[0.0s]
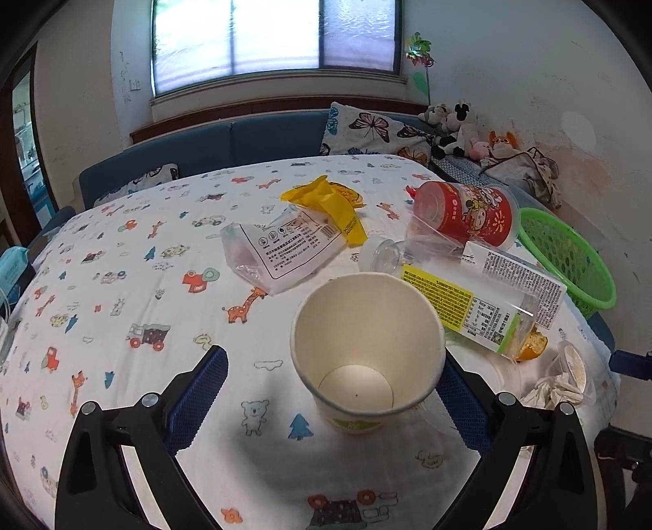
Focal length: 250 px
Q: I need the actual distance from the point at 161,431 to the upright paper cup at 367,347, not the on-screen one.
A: 0.12m
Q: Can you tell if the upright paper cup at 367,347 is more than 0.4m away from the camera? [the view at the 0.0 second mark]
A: Nope
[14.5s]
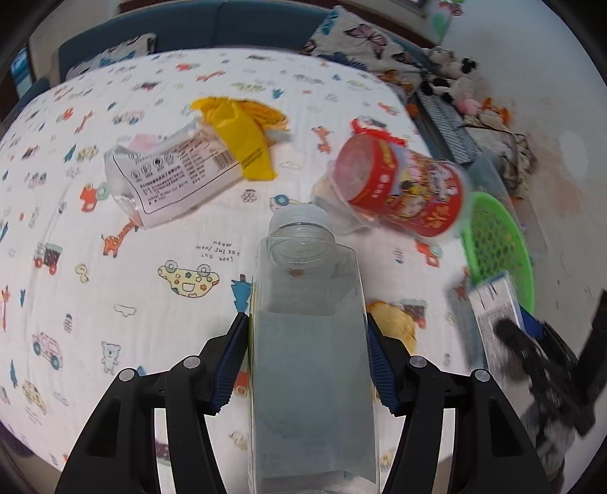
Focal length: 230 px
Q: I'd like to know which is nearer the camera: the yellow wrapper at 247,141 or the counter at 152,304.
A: The counter
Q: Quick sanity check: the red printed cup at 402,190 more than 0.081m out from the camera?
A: Yep
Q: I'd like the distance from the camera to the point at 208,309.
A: 0.16m
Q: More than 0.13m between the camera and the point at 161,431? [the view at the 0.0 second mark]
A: Nope
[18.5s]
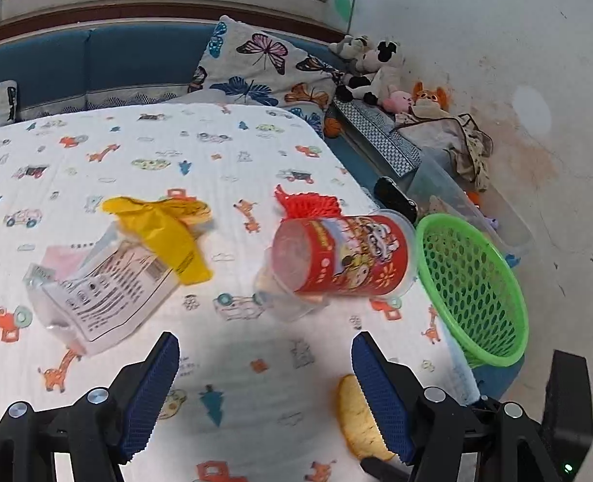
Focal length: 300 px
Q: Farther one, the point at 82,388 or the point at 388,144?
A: The point at 388,144
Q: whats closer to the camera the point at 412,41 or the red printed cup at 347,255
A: The red printed cup at 347,255
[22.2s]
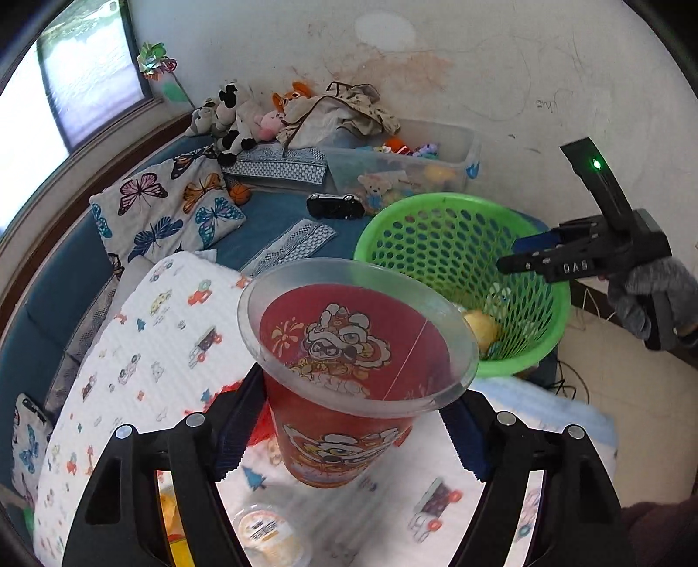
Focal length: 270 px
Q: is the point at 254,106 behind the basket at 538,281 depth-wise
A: Yep
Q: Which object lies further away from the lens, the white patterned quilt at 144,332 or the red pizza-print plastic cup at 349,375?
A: The white patterned quilt
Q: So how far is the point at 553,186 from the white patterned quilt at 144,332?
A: 1.11m
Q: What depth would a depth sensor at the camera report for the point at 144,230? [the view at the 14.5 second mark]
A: 0.17m
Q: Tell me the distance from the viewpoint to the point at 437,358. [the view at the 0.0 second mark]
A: 0.10m
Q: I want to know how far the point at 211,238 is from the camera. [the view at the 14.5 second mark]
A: 0.18m
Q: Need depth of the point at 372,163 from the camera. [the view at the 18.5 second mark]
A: 1.18m
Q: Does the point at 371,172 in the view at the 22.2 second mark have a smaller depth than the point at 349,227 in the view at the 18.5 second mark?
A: Nope
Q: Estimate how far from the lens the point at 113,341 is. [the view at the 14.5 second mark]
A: 0.13m
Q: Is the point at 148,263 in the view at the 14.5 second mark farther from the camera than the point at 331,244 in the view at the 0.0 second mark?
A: Nope
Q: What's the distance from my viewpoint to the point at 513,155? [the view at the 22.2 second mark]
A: 0.65m
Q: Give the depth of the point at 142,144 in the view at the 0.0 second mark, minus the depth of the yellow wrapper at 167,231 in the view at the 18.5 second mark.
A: 0.74m
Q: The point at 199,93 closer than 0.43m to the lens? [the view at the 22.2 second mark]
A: Nope
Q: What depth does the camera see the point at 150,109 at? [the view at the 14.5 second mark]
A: 0.21m
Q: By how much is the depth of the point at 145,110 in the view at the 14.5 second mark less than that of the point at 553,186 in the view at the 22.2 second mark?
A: 0.43m
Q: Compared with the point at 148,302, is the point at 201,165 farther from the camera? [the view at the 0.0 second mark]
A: Yep
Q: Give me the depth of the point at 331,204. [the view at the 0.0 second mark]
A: 0.25m
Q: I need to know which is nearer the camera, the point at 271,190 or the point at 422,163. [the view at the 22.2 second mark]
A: The point at 422,163
